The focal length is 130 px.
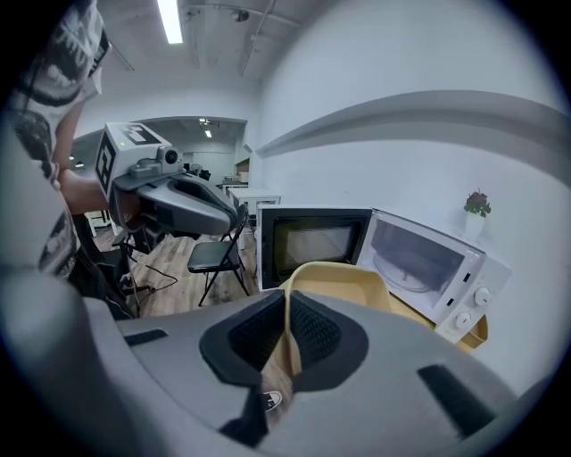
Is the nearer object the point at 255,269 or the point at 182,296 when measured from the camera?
the point at 182,296

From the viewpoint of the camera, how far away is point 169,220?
106 mm

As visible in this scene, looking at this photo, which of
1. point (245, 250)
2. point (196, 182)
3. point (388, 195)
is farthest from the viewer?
point (245, 250)

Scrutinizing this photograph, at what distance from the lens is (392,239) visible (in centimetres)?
57.3

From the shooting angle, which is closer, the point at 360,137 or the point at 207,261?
the point at 360,137

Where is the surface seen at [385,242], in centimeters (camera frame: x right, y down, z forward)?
(48.8, 8.4, 57.2)

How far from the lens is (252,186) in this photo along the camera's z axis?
2.994 metres

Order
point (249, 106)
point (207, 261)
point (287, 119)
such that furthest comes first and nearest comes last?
point (249, 106), point (287, 119), point (207, 261)

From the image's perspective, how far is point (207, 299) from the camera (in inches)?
41.00

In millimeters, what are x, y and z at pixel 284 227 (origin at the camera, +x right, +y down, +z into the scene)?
(-5, 5, 317)

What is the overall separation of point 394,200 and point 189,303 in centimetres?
169.4

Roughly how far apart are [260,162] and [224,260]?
2554 mm

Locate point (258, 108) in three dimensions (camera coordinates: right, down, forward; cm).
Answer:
(-62.3, -261.0, 243.1)

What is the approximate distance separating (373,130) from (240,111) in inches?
117.44

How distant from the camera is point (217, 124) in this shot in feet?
12.454

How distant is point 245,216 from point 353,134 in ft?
3.153

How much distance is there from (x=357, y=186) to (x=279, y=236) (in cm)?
74.6

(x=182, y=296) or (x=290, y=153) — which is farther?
(x=290, y=153)

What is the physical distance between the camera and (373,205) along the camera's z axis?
72.1 cm

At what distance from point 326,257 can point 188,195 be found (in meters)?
0.405

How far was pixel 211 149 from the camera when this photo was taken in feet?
13.438

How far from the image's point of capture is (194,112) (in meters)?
1.960

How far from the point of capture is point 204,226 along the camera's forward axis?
0.116 m
